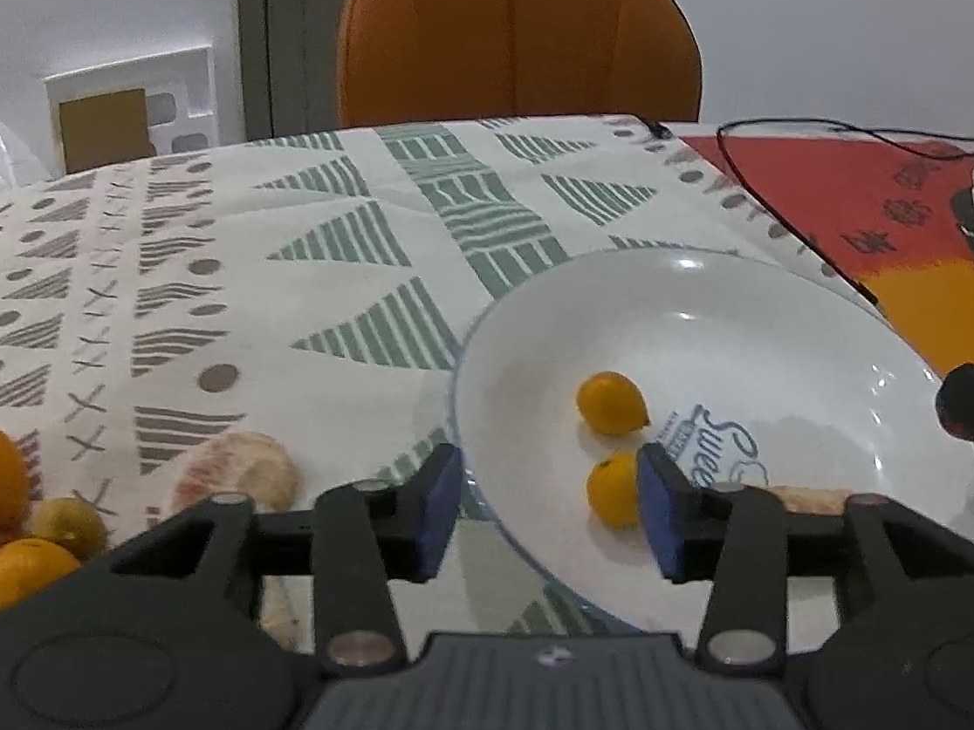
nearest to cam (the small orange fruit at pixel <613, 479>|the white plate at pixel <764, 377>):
the small orange fruit
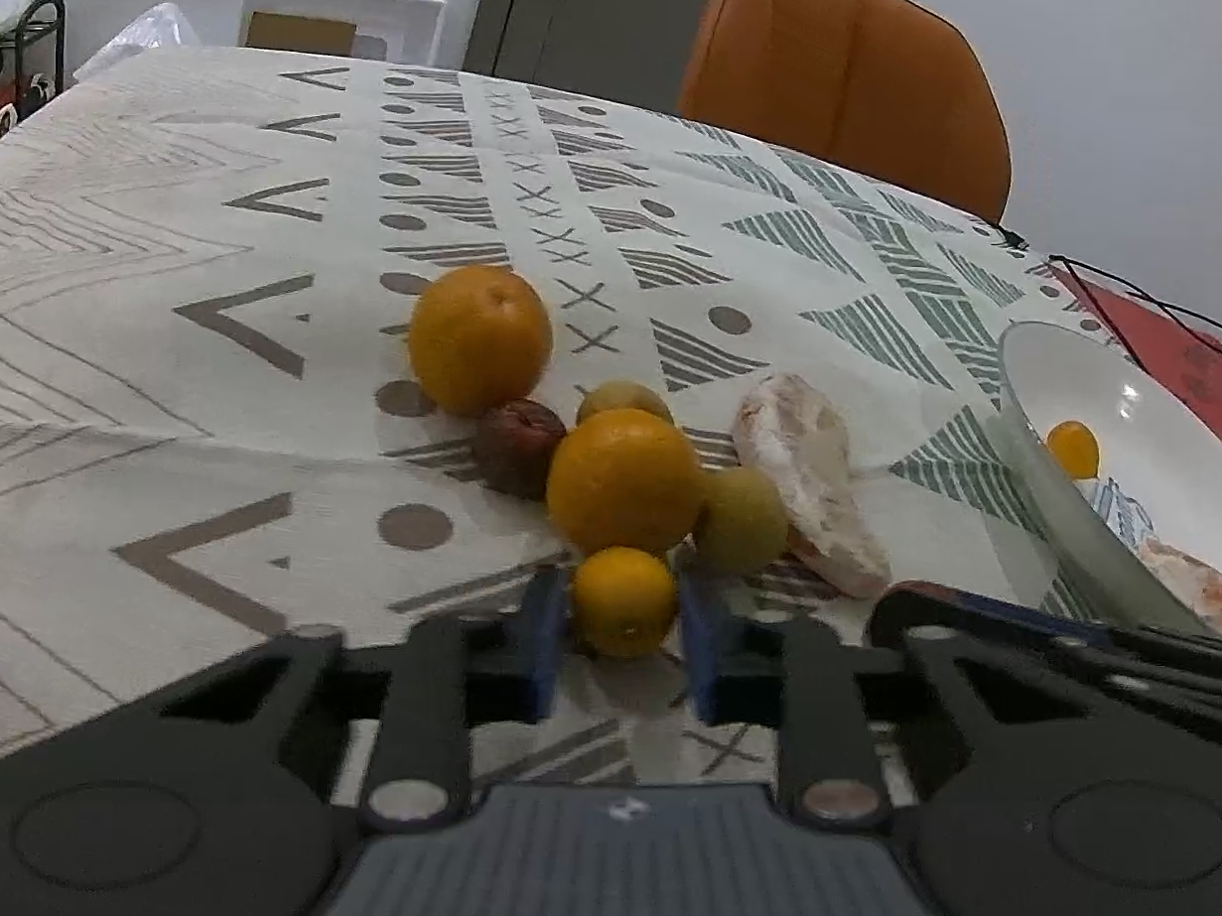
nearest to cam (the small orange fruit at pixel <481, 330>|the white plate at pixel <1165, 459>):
the small orange fruit
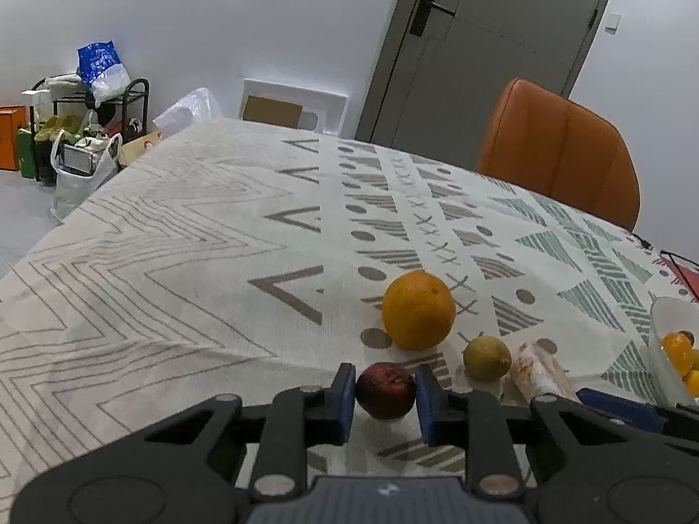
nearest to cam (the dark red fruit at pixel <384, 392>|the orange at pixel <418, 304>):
the dark red fruit
